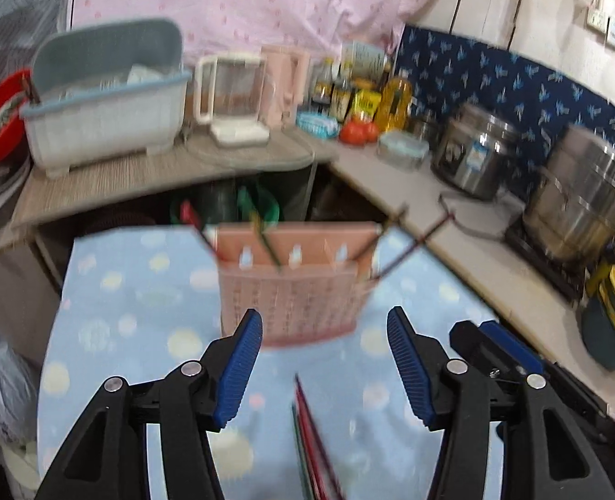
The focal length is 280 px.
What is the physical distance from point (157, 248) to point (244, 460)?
355 mm

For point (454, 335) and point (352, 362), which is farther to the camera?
point (352, 362)

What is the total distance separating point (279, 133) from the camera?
0.754 m

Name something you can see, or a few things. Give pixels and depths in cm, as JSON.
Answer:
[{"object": "grey bin", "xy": [107, 124], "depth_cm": 42.5}, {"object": "counter", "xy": [472, 243], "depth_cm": 56.9}, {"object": "pink holder", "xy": [295, 294], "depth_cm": 28.7}, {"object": "blue dotted worktop", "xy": [139, 308], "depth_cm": 34.5}]

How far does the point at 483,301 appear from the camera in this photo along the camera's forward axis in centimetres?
48.2

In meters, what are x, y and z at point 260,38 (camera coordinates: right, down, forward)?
(-0.163, -0.678, 0.718)

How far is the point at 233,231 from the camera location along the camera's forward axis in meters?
0.290

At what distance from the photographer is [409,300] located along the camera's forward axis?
454 millimetres

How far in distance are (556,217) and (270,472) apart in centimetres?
71.5

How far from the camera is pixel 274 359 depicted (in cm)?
33.9

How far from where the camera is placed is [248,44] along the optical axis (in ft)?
2.329

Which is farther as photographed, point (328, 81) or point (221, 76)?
point (328, 81)

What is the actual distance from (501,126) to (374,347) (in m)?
0.688

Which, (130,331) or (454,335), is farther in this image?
(130,331)

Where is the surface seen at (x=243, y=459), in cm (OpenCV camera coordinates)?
(-7.1, 22.2, 23.4)

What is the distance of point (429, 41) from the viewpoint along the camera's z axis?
0.869 meters

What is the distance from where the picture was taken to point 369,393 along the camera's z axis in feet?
1.046

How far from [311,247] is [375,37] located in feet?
3.736
